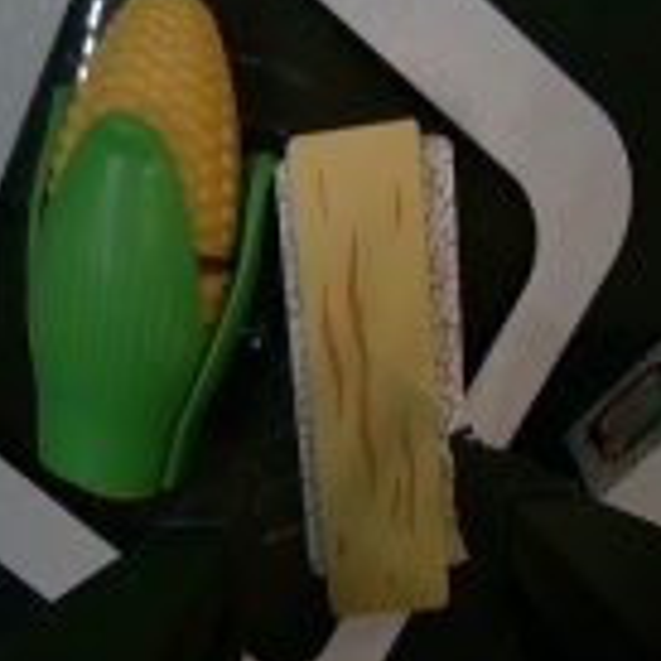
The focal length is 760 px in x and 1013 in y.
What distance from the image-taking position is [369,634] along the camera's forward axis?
0.19 m

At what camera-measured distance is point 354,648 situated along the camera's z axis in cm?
18.7

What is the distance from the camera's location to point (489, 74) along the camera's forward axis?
0.15 meters

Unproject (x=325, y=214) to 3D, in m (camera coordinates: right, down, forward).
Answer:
(-0.001, -0.015, 0.132)

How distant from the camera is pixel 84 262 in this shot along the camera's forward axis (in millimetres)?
128

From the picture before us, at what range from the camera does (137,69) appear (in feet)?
0.43

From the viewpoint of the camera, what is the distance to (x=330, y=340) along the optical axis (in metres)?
0.14

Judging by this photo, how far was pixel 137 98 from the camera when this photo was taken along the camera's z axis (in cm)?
13.0

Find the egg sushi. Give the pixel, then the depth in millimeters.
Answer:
(364, 378), 136 millimeters

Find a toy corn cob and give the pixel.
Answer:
(137,234)

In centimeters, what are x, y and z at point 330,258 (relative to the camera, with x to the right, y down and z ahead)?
(0.0, -0.9, 13.3)

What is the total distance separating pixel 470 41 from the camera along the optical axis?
0.15 meters

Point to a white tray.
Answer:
(581, 195)
